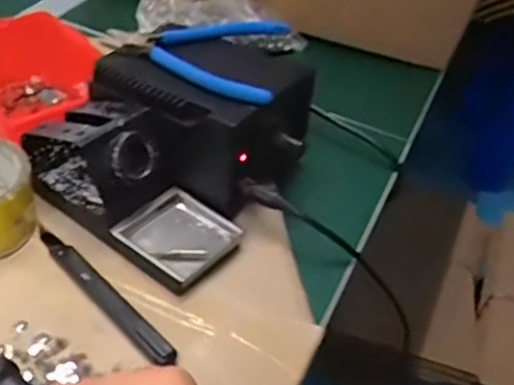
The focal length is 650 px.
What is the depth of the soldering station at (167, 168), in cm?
49.3
